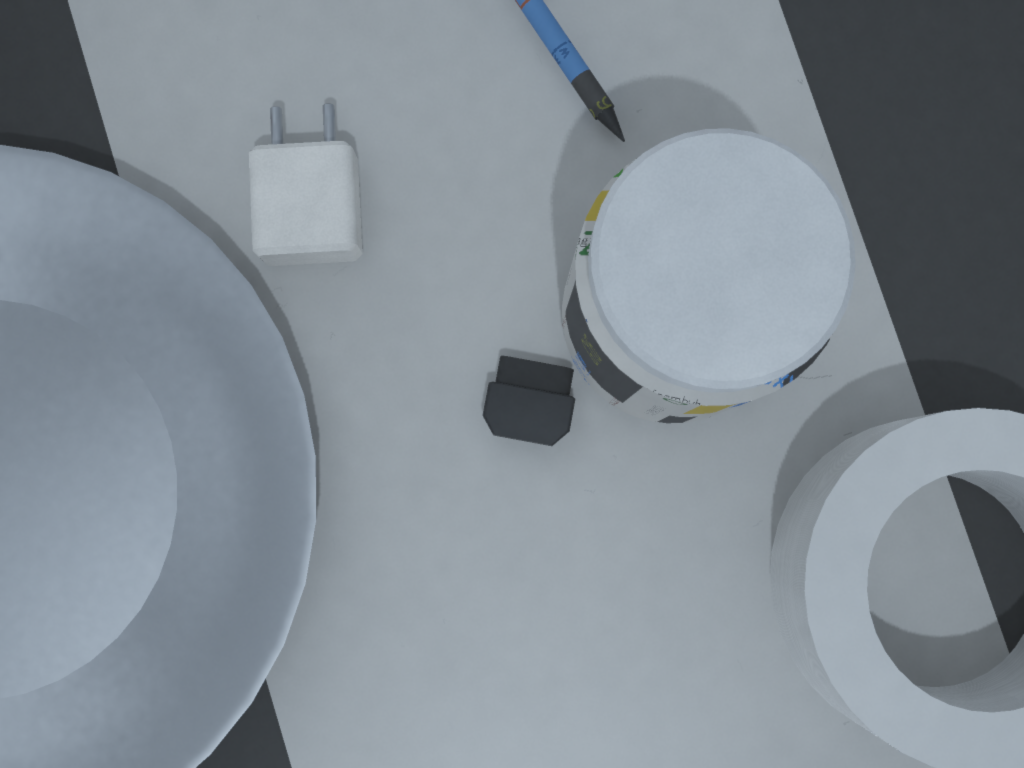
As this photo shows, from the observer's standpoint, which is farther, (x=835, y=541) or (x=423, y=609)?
(x=423, y=609)

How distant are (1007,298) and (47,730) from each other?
14.79 inches

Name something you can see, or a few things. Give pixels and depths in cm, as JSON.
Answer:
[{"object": "jar", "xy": [707, 276], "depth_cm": 31.4}]

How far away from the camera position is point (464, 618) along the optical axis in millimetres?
409

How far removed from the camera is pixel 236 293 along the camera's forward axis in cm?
39.9

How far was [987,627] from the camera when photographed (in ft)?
1.345

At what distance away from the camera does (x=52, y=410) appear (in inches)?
16.20

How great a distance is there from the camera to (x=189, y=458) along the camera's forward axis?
408 millimetres

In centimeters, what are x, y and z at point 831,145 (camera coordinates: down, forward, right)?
(-8.9, 42.8, 11.9)

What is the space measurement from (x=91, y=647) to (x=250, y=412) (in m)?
0.100

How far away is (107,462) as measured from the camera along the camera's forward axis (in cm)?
41.0

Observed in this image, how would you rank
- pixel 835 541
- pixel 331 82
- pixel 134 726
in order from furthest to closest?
pixel 331 82, pixel 134 726, pixel 835 541

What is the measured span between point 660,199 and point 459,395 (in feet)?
0.425

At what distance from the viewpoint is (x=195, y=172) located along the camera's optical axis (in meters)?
0.424

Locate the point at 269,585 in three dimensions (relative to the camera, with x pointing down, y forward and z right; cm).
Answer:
(6.9, 39.2, -8.3)

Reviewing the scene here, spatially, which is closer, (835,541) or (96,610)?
(835,541)

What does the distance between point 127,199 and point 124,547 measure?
4.83 inches

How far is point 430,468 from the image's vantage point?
16.31 inches
